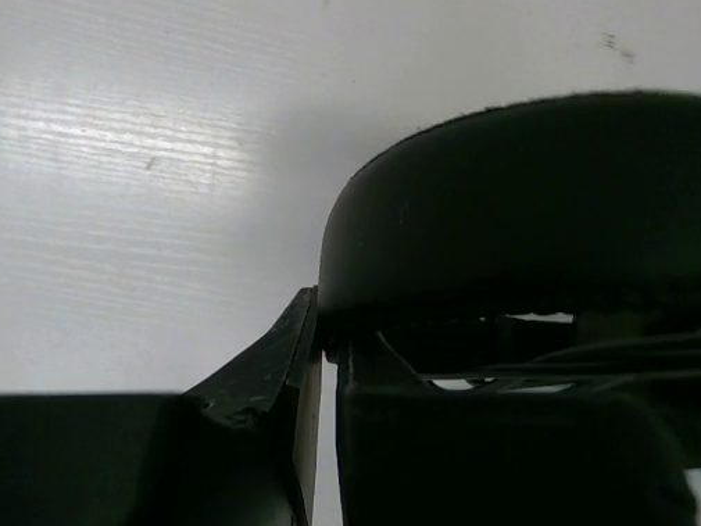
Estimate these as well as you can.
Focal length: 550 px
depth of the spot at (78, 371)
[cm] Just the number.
30.9
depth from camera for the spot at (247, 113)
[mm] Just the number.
295
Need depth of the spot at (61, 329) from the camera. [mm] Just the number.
303
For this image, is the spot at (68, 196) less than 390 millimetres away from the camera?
yes
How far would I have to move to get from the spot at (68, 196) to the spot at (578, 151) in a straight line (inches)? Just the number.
11.0
